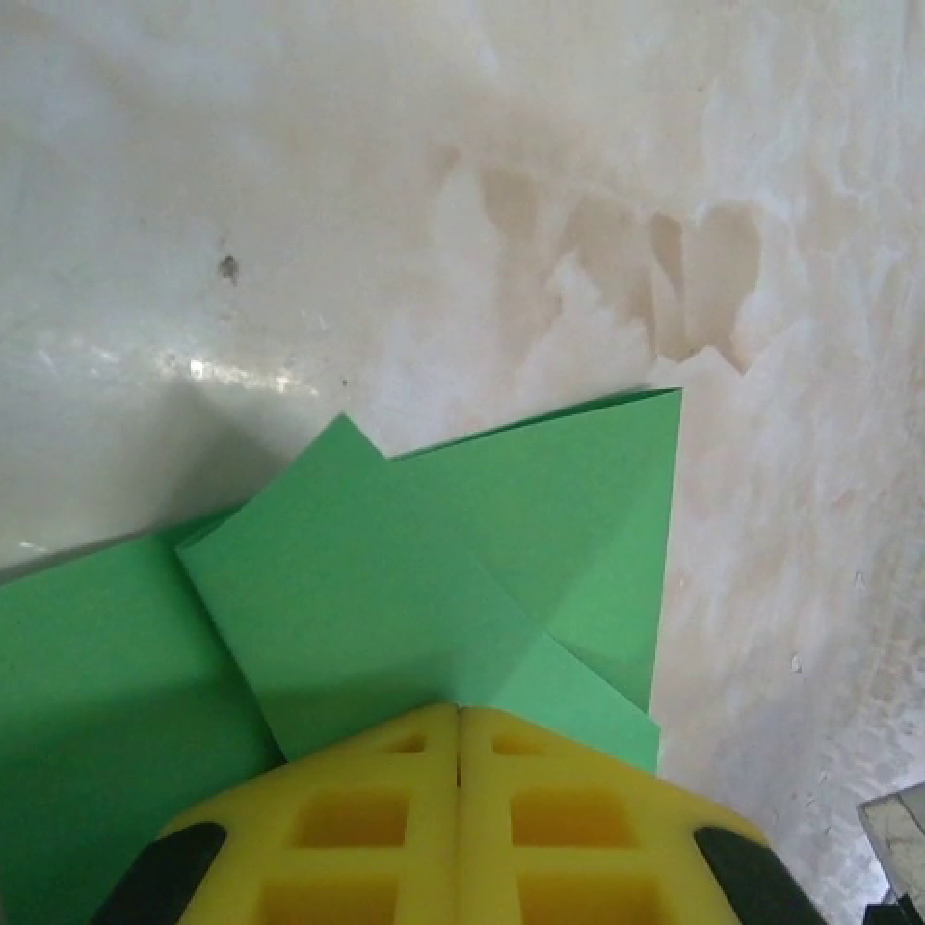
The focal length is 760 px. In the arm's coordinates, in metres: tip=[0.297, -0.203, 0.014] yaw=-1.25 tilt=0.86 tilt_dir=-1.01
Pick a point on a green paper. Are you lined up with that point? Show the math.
Green paper: at (106, 713)
Spot straight below the gripper: (440, 736)
Offset right in the picture ~ -0.040 m
Offset up in the picture ~ 0.022 m
Picture right, in the arm's axes = (cos(yaw), sin(yaw)) = (cos(-1.25), sin(-1.25)) = (0.315, -0.949)
Picture up, in the arm's axes = (-sin(yaw), cos(yaw)) = (0.949, 0.315)
Move = offset right * picture right + offset up * picture up = -0.040 * (0.315, -0.949) + 0.022 * (0.949, 0.315) = (0.008, 0.045) m
Goal = tip + move = (0.297, -0.203) + (0.008, 0.045) = (0.305, -0.158) m
Distance to move = sqrt(0.008**2 + 0.045**2) = 0.046 m
Lined up (within 0.02 m)? 0.046 >= 0.02, so no
